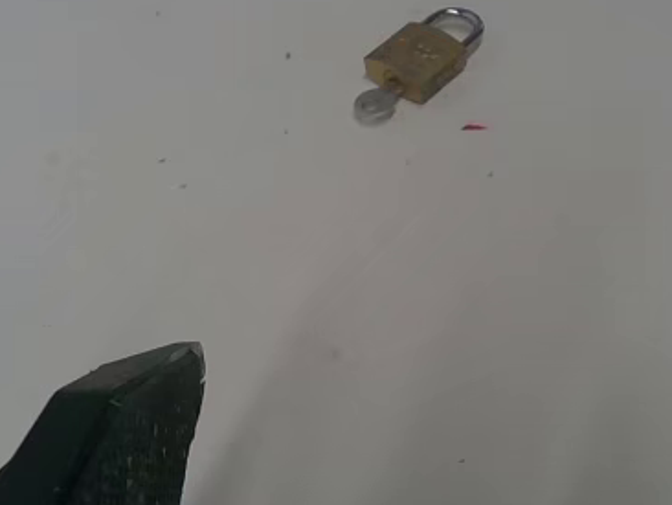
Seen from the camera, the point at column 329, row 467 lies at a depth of 15.0 centimeters.
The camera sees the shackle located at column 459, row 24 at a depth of 23.6 centimeters.
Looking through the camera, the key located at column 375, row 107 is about 21.8 centimeters away.
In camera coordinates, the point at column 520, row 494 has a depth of 14.0 centimeters.
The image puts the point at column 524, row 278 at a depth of 17.4 centimeters.
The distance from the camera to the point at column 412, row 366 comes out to 16.3 centimeters.
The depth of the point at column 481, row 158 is 20.1 centimeters.
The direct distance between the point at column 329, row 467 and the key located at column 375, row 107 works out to 11.2 centimeters.
